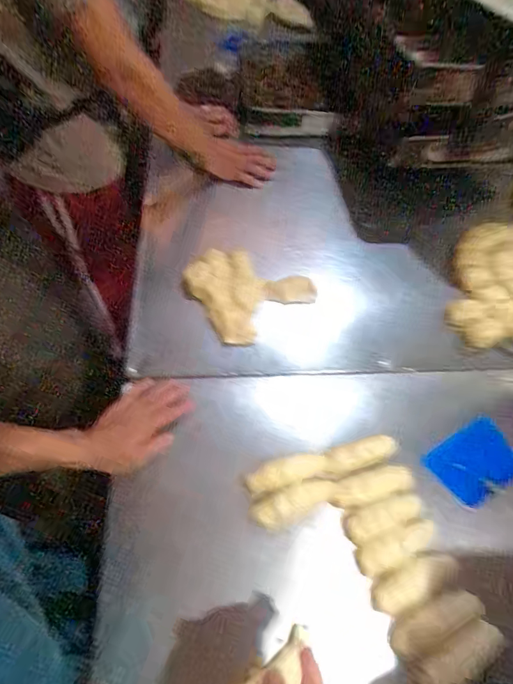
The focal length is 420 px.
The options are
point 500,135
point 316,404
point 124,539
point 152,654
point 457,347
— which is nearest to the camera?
point 152,654

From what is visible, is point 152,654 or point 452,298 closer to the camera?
point 152,654

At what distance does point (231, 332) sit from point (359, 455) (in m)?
0.276

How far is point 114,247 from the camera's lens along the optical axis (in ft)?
2.809

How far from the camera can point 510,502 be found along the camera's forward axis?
0.571 metres

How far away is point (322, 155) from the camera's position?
39.41 inches

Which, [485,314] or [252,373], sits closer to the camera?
[252,373]

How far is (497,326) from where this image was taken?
28.31 inches

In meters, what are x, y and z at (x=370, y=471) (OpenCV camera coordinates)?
(0.151, 0.172, 0.553)

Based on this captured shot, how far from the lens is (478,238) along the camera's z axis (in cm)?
81.9

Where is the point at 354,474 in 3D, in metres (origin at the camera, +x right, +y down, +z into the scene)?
(0.130, 0.174, 0.551)

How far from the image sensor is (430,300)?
2.557 feet

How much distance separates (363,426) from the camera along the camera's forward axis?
24.51 inches

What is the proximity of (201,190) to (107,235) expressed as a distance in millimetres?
240

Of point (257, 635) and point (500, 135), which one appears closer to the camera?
point (257, 635)

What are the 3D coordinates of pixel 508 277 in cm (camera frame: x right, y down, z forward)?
(46.0, -11.7, 76.3)

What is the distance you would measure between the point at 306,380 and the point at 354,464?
0.154 meters

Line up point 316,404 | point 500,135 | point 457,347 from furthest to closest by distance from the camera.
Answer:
point 500,135, point 457,347, point 316,404

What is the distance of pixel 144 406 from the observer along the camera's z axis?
60.0 centimetres

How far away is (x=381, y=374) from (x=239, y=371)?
0.230 m

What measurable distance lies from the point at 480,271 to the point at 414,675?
0.625 metres

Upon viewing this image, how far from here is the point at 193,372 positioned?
656 millimetres

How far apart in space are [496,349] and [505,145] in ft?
1.555
